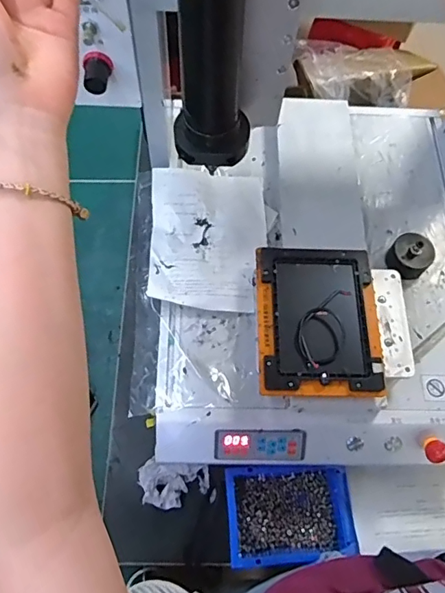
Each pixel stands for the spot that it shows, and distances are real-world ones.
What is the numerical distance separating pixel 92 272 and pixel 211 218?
30.0 cm

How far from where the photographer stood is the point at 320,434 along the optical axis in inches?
24.61

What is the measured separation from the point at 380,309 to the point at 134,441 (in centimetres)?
42.5

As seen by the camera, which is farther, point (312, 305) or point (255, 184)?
point (255, 184)

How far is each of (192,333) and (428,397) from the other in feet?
1.071

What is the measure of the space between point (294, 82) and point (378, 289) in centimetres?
99.1

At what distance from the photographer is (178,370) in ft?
2.079

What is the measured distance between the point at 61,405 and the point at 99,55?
0.472m

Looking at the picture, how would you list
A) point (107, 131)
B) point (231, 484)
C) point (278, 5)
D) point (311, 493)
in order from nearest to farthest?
point (278, 5)
point (231, 484)
point (311, 493)
point (107, 131)

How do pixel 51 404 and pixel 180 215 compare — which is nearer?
pixel 51 404

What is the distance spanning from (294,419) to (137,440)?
27.4 cm

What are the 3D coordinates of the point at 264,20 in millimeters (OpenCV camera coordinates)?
(38, -254, 438)

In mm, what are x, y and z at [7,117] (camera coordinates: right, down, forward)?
(-120, -100, 266)

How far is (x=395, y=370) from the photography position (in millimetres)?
602

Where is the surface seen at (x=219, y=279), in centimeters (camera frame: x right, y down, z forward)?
(-0.4, -2.4, 67.1)

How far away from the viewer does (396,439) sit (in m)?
0.627

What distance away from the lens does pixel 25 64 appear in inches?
10.63

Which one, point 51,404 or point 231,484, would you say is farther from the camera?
point 231,484

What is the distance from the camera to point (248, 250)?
27.34 inches

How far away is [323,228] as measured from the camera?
706mm

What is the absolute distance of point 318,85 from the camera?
1.495 metres

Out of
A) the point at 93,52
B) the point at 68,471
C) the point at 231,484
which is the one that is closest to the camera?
the point at 68,471

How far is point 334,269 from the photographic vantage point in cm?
63.8
